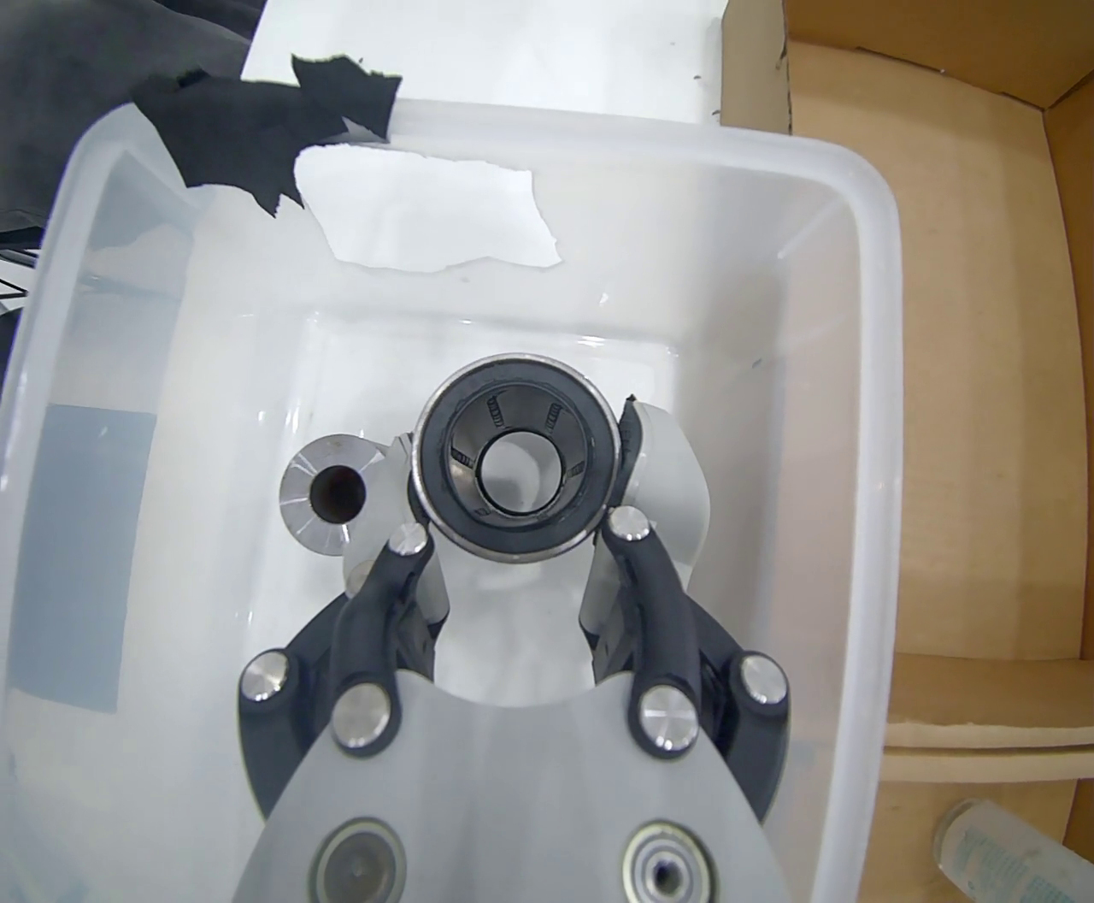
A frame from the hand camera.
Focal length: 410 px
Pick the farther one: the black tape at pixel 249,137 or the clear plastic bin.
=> The clear plastic bin.
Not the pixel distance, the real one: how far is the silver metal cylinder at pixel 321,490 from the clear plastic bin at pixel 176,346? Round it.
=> About 0.07 metres.
